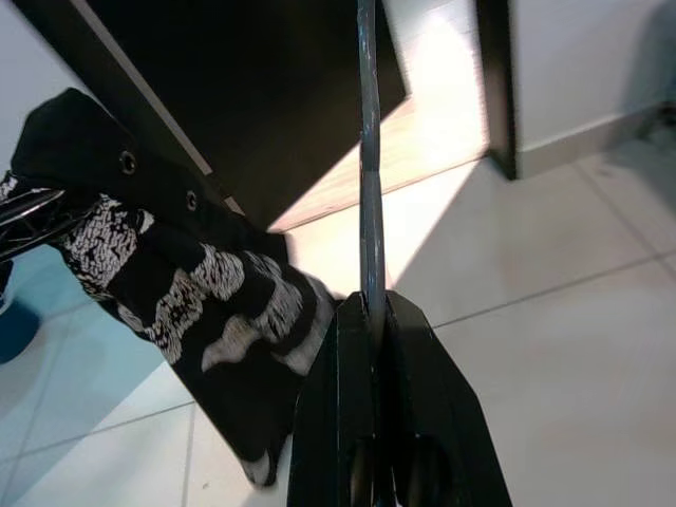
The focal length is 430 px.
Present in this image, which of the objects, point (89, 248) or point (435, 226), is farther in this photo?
point (435, 226)

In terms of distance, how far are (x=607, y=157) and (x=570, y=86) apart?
0.197m

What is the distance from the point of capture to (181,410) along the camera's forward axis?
88.2cm

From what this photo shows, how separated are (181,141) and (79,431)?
659 millimetres

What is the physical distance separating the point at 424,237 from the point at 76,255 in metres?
0.834

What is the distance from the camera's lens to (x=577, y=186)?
36.88 inches

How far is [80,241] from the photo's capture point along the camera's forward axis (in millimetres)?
262

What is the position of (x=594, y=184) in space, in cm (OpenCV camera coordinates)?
(55.7, -13.1, 92.4)

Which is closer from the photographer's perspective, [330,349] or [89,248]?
[330,349]

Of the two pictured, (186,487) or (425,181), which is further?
(425,181)

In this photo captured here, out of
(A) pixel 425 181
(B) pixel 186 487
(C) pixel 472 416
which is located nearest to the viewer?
(C) pixel 472 416

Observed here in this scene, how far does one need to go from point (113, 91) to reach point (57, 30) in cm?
12.3

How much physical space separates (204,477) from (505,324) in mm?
634

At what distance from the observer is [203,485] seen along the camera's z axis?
78.8 centimetres

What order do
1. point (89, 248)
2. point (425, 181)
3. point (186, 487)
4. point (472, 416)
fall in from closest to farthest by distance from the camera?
point (472, 416) → point (89, 248) → point (186, 487) → point (425, 181)

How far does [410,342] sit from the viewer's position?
7.9 cm

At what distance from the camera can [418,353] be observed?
0.251ft

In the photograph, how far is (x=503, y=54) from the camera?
851 mm

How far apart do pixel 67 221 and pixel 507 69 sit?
862mm

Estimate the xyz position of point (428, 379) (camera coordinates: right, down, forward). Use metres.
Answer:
(0.015, 0.023, 0.072)

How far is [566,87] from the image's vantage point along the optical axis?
89.1 cm

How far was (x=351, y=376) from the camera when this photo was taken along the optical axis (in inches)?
2.79

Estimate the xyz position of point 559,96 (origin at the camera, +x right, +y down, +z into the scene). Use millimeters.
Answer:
(469, -312, 902)
